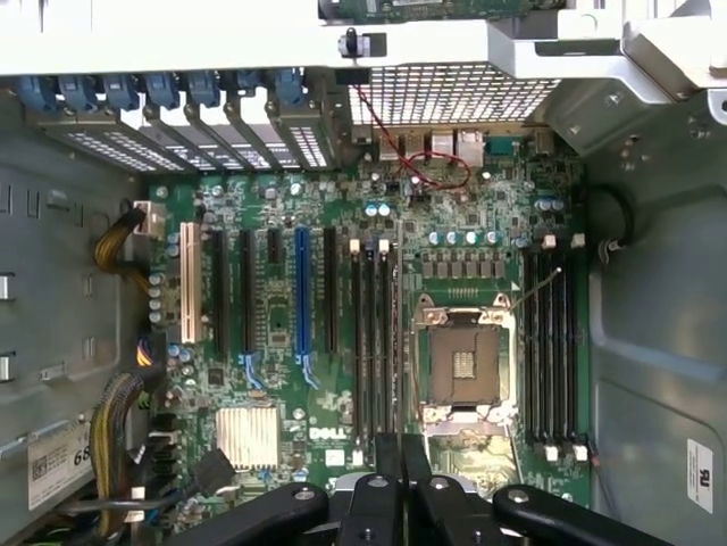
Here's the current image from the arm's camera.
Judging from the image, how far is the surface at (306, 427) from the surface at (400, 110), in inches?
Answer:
9.0 in.
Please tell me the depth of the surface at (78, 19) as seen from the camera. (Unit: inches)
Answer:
13.9 in.
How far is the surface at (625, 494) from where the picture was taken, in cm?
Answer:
28.2 cm.
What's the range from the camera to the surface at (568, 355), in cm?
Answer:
32.3 cm.
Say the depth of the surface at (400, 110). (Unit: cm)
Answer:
26.9 cm.
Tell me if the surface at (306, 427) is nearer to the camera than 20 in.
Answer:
Yes.
